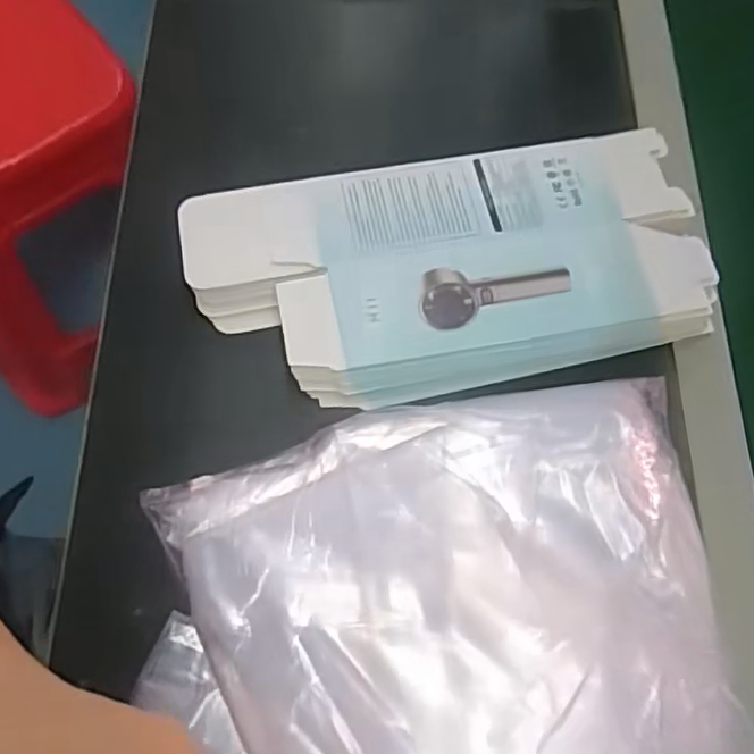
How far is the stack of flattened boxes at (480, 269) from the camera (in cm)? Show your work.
Edges: (202, 313), (701, 239)
Actual size: about 27.1 cm
Apparent size = sqrt((701 - 202)^2 + (313 - 239)^2) = 504 px
Focal length: about 720 px
Depth = focal length * actual size / apparent size = 720 * 27.1 / 504 = 38.7 cm
